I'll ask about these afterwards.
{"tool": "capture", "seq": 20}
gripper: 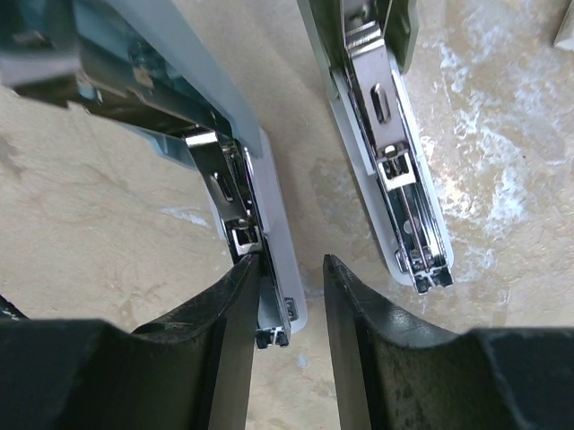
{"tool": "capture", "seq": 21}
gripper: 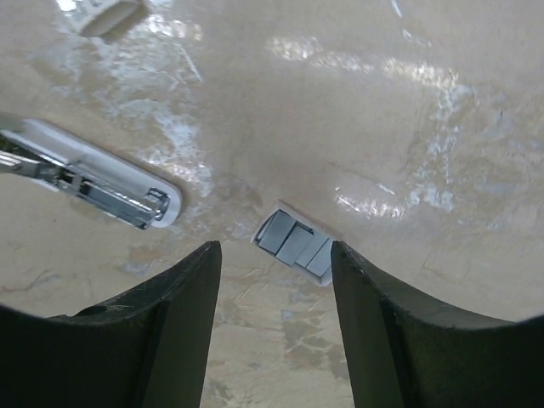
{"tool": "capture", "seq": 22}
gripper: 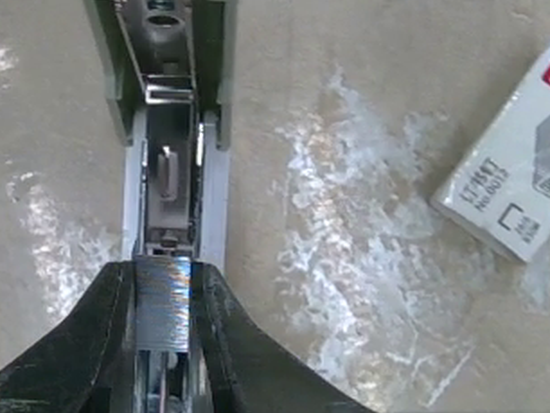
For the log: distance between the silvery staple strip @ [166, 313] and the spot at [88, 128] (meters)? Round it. 0.07 m.
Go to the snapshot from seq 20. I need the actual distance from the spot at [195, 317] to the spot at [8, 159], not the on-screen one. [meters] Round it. 0.15 m.
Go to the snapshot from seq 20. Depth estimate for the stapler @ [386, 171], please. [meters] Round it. 0.13 m.
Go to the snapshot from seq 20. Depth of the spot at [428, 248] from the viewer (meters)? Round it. 0.14 m.
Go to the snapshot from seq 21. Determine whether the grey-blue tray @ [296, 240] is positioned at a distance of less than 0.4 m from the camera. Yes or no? Yes.
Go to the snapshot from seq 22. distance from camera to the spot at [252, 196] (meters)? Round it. 0.21 m.
